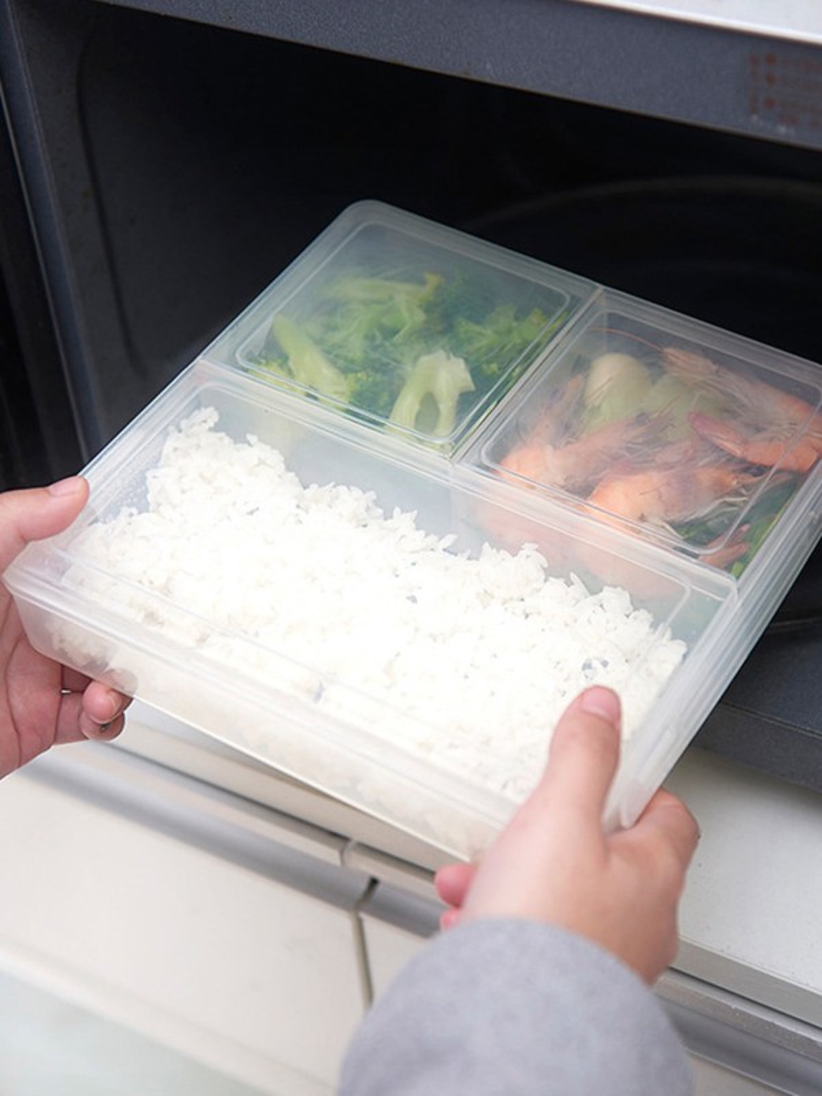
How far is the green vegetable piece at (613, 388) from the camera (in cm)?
61.5
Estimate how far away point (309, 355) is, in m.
0.63
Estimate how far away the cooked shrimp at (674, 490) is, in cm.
57.5
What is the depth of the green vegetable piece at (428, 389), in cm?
61.5
